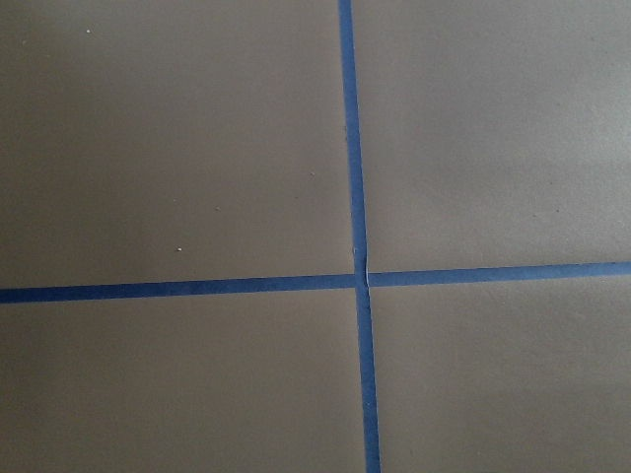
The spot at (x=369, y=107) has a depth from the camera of thirteen inches.
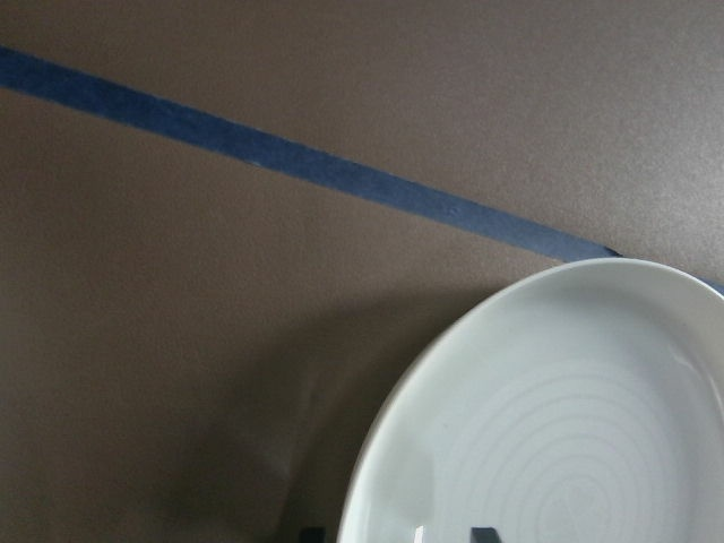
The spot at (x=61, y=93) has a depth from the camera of five inches.
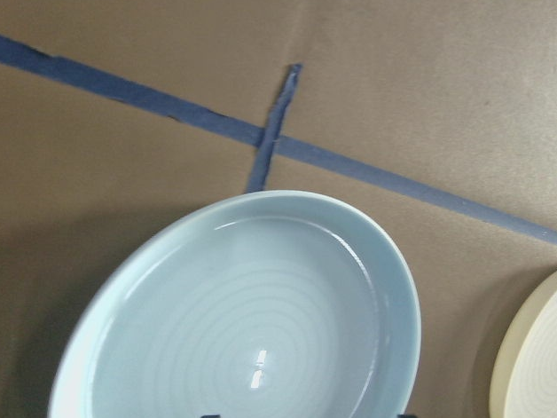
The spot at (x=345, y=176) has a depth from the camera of nine inches.
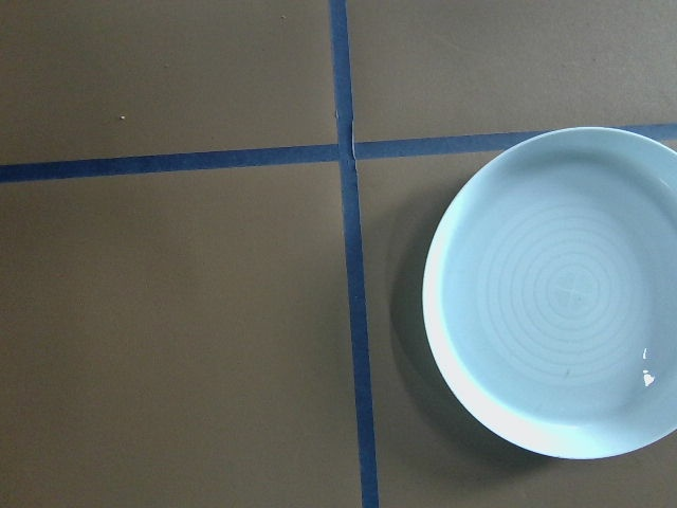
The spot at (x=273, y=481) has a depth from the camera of twelve inches.
